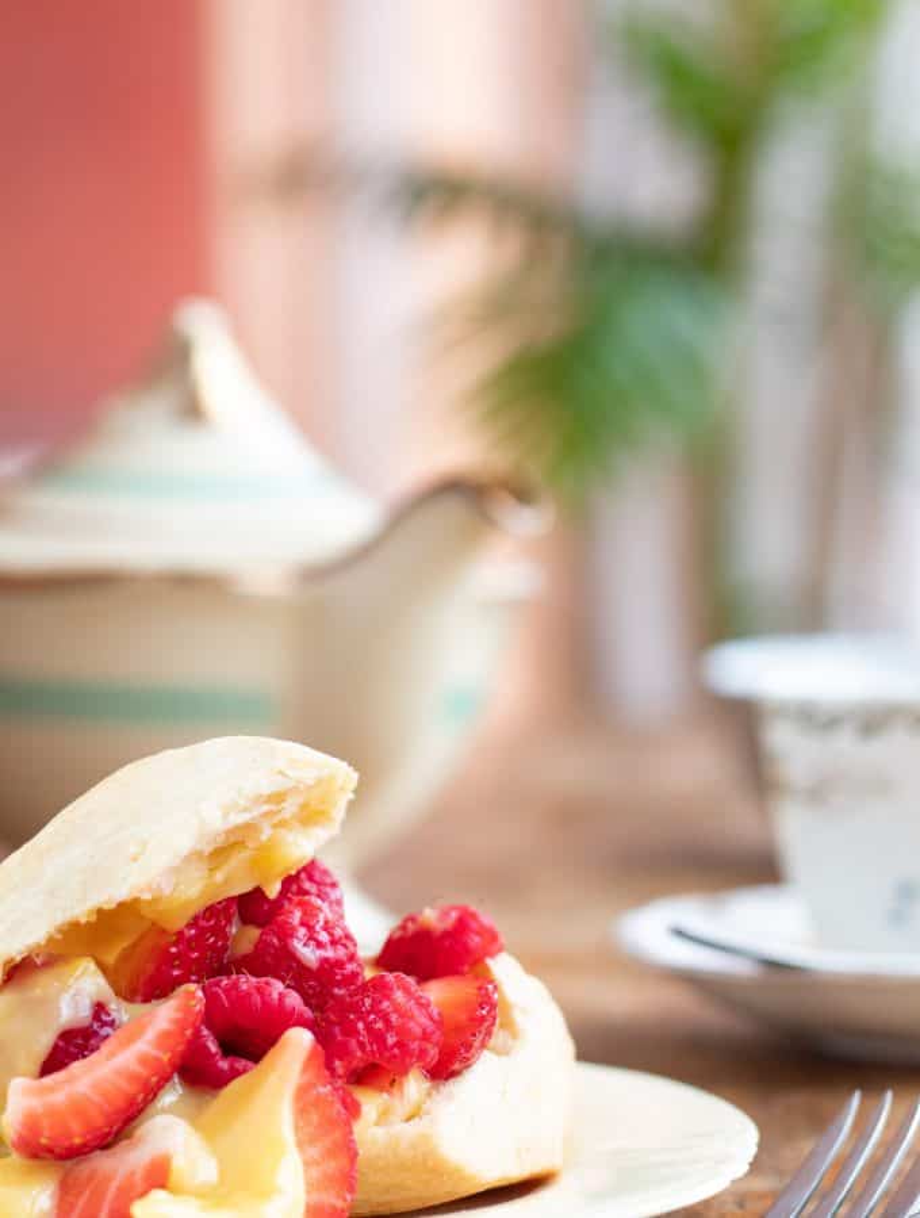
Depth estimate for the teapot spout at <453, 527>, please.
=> Roughly 91.4cm.
